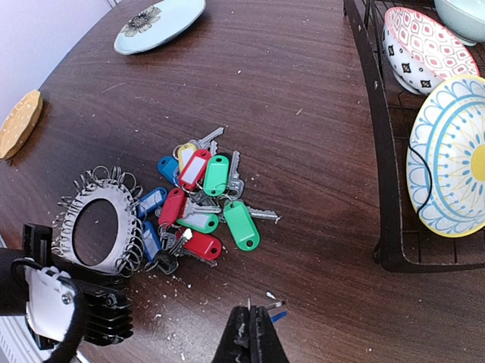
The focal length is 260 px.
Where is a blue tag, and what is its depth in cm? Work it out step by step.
Pixel: (167, 165)
Endpoints: (164, 177), (178, 163)
Size in pixels = sqrt((178 - 164)^2 + (177 - 163)^2) = 20 px
Real size ≈ 2.2 cm
Depth = focal length * real size / size in pixels = 260 * 2.2 / 20 = 28.6 cm
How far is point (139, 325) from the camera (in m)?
0.216
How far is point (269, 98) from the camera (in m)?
0.292
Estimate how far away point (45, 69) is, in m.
0.554
